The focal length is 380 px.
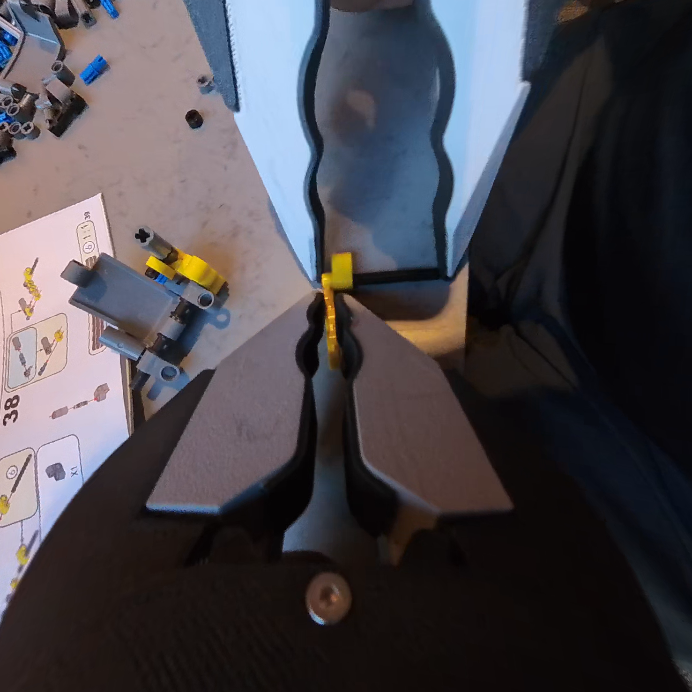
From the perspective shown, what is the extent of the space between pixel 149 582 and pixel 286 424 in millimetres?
36

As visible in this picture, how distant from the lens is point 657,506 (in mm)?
217

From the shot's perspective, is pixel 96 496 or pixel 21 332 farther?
pixel 21 332

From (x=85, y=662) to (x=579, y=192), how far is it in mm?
294

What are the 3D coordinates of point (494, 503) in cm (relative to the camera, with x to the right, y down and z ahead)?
(2.5, 2.7, 6.7)

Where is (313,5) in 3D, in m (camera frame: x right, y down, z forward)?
(-0.009, -0.090, 0.096)

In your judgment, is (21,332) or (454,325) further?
(21,332)

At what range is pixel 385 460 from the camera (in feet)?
0.241

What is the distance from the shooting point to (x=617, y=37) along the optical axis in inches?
9.90

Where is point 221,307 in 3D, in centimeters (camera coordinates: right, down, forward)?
(-5.3, -1.7, 15.8)

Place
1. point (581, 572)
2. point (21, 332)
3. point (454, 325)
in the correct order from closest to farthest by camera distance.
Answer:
point (581, 572), point (454, 325), point (21, 332)

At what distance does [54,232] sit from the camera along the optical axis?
177 mm

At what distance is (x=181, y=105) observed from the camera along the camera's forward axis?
18.2 centimetres

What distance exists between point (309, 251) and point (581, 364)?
0.205m

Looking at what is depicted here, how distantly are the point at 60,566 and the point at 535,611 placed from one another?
0.068m

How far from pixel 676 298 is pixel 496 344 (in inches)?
4.95

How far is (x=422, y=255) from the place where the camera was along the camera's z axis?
153mm

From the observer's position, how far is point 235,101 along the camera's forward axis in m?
0.110

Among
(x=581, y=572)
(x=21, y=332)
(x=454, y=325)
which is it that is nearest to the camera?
(x=581, y=572)

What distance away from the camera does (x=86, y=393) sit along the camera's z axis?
14.9 cm

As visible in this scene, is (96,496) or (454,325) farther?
(454,325)

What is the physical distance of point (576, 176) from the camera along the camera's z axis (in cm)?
24.9

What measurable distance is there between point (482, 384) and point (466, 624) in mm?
236
